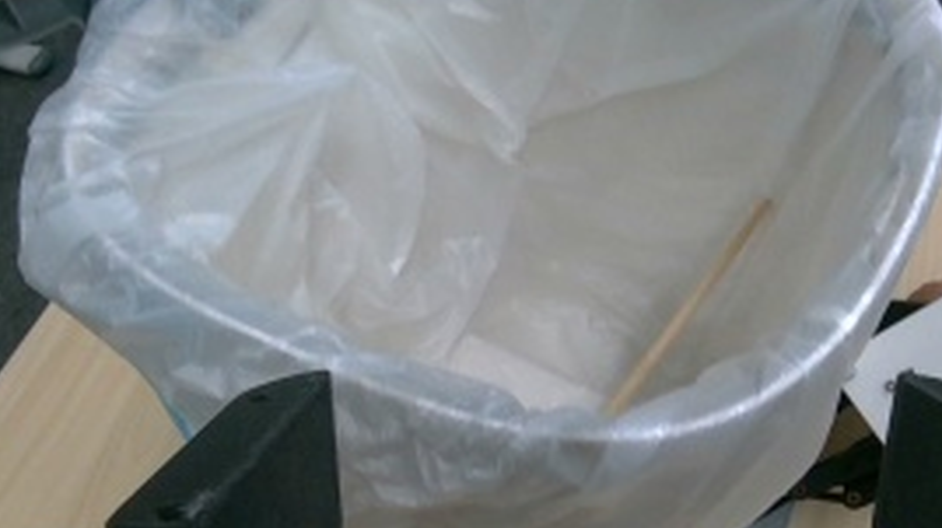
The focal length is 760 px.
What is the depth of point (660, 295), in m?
0.380
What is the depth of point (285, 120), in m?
0.221
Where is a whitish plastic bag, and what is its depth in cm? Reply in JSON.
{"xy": [404, 166], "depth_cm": 29.3}
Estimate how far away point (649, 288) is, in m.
0.382
